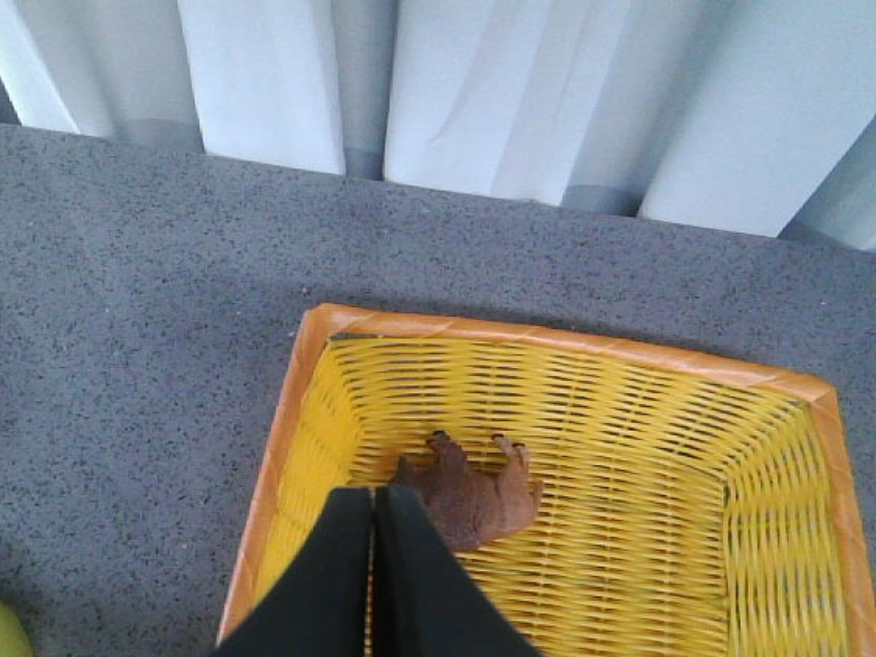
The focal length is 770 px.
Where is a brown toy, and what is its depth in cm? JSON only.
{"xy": [476, 507], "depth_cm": 40.0}
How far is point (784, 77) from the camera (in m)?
0.410
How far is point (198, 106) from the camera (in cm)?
51.6
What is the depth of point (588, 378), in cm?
41.9
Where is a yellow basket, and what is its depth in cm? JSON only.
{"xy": [691, 568], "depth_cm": 41.2}
